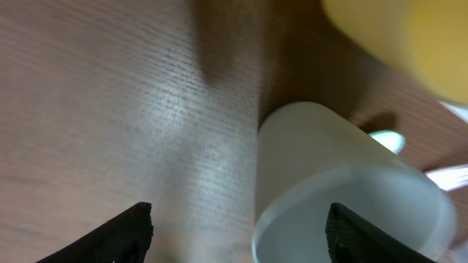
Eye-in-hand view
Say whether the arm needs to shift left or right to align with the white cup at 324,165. To grasp the white cup at 324,165, the jaws have to slide right.
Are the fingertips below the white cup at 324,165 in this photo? Yes.
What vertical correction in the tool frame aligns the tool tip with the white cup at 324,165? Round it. In gripper coordinates, the vertical delta from the gripper's pointing axis to the white cup at 324,165 is 1 inch up.
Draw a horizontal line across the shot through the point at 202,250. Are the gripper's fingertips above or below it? In the shot, the gripper's fingertips are above the point at 202,250.
